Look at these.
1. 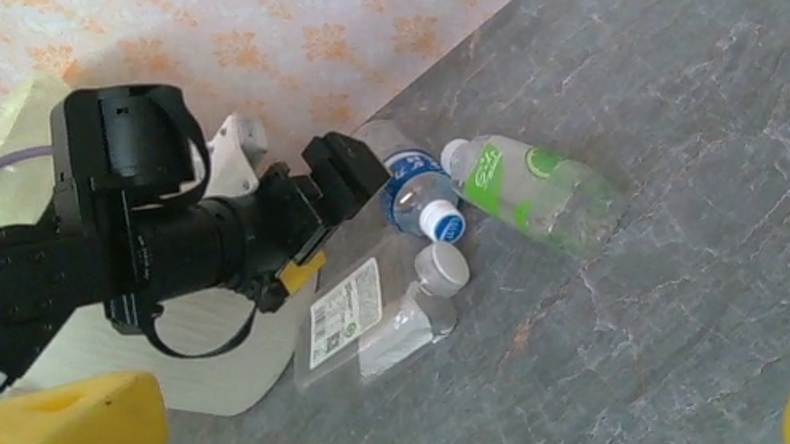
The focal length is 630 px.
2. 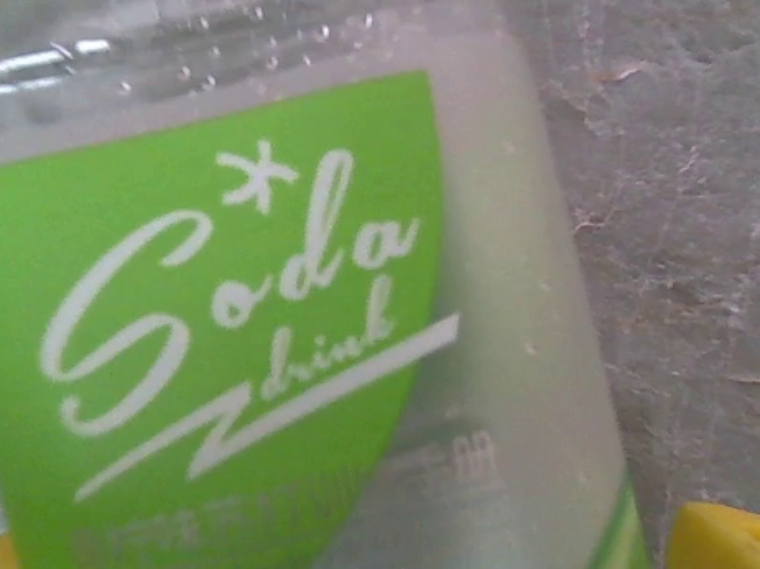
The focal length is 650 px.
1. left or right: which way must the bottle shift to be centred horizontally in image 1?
left
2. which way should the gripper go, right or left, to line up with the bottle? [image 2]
left
